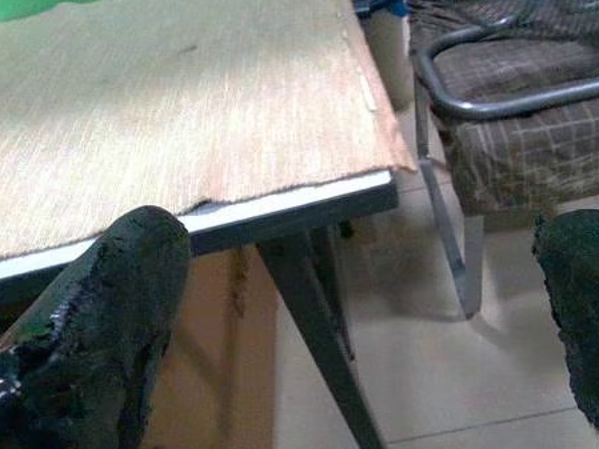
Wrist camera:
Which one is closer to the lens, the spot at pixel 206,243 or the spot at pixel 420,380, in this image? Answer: spot at pixel 206,243
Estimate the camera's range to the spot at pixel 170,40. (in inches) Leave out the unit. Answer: 15.9
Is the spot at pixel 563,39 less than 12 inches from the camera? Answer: no
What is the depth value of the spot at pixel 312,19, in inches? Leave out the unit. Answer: 14.7
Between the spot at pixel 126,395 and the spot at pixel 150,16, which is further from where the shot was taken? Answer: spot at pixel 150,16
